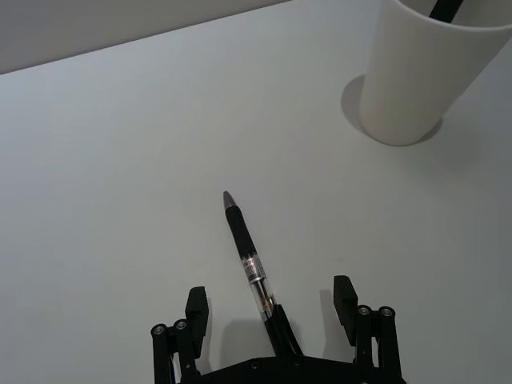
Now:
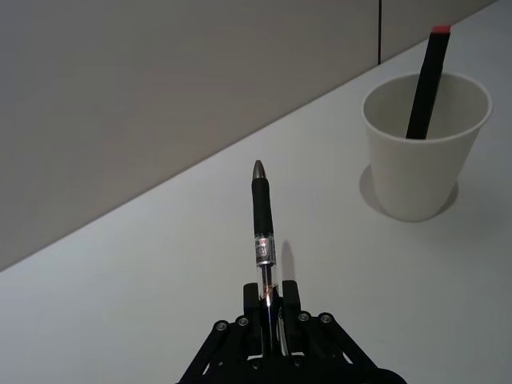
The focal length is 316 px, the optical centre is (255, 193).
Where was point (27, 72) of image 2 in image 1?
out of view
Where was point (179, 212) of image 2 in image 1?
[118, 131]
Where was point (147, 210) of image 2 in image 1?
[78, 123]
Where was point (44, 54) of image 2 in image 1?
out of view
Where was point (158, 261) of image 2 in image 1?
[86, 182]
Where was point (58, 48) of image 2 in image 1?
out of view
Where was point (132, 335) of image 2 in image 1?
[43, 263]
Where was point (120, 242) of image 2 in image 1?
[37, 155]
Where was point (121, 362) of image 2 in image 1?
[24, 293]
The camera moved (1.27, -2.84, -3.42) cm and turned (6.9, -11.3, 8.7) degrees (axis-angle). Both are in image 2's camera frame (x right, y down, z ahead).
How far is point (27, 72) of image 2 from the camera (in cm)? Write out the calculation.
In image 1: out of view, so can't triangulate
Depth by eye ≈ 31.3 cm
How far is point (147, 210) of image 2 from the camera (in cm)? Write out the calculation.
In image 1: (78, 123)
Lens distortion: small
Without the rotation = (78, 123) rotated by (-6.9, 11.3, -8.7) degrees = (149, 186)
Disparity in y = 186 − 210 = -24 px
Pixels from centre = 186 − 193 = -7 px
Depth = (focal length × move down − pixels from centre × move ahead) / disparity = (316 × (-2.84) − (-7) × (-3.42)) / (-24) = (-897.44 − 23.94) / (-24) = -921.38 / (-24) = 38.4 cm
